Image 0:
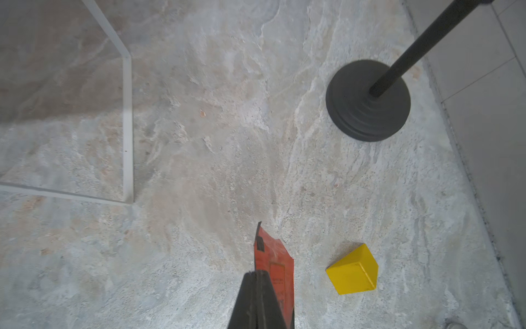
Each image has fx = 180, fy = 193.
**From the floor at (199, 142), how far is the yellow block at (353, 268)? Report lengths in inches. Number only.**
9.0

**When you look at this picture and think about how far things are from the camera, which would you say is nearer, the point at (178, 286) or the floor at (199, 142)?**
point at (178, 286)

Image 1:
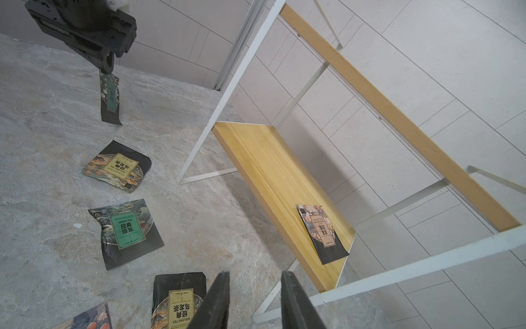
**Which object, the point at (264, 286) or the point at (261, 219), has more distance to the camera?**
point at (261, 219)

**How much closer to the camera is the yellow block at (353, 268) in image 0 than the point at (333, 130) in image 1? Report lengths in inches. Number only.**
16.0

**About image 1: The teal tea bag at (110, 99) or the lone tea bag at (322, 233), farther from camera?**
teal tea bag

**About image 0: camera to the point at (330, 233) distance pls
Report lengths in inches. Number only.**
8.9

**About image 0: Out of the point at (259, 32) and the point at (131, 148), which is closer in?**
point at (131, 148)

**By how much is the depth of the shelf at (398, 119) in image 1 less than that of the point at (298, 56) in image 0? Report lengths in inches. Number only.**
4.5

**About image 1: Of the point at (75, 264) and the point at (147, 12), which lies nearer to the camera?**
point at (75, 264)

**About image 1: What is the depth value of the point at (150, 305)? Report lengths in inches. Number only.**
9.9

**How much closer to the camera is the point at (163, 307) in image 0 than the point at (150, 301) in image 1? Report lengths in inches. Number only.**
2.0

